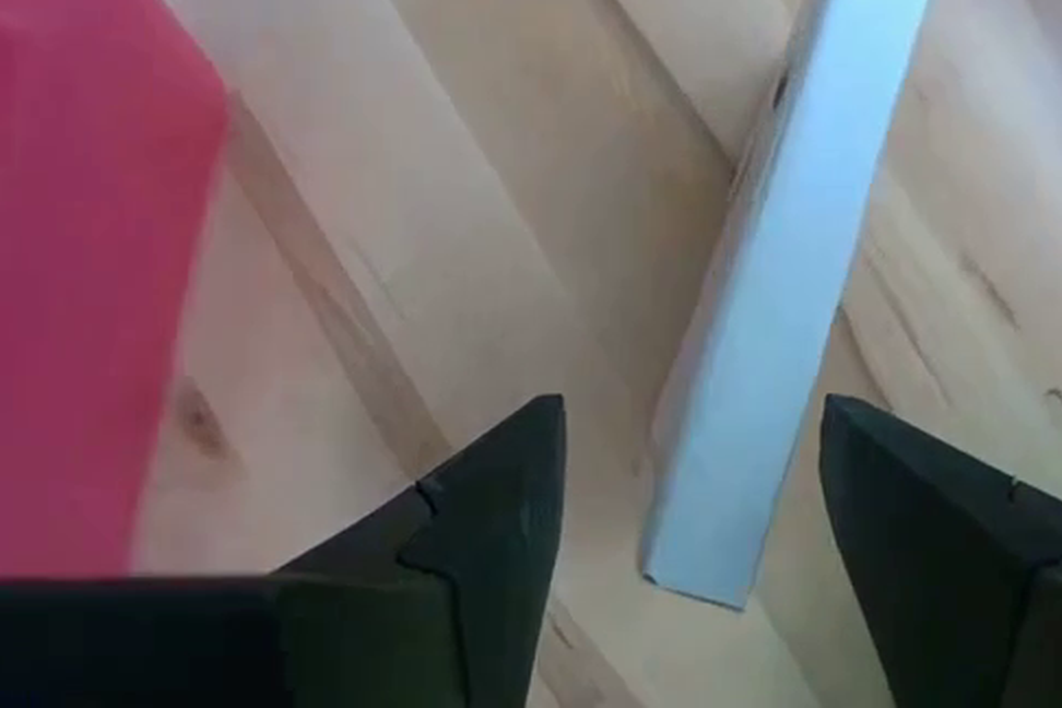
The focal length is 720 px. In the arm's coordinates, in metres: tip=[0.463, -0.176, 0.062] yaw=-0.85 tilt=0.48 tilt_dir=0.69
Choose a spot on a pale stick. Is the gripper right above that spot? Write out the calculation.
Pale stick: pixel (785, 280)
Where the gripper would land: (705, 434)
Error right in the picture ~ 0.009 m
Error up in the picture ~ 0.020 m
Picture right, in the arm's axes = (cos(yaw), sin(yaw)) = (cos(-0.85), sin(-0.85)) = (0.660, -0.751)
Picture up, in the arm's axes = (-sin(yaw), cos(yaw)) = (0.751, 0.660)
Move = error right * picture right + error up * picture up = 0.009 * (0.660, -0.751) + 0.020 * (0.751, 0.660) = (0.021, 0.006) m
Target = tip + move = (0.463, -0.176) + (0.021, 0.006) = (0.484, -0.170) m
Length of the move = sqrt(0.021**2 + 0.006**2) = 0.022 m
Lined up (within 0.02 m)? 0.022 >= 0.02, so no
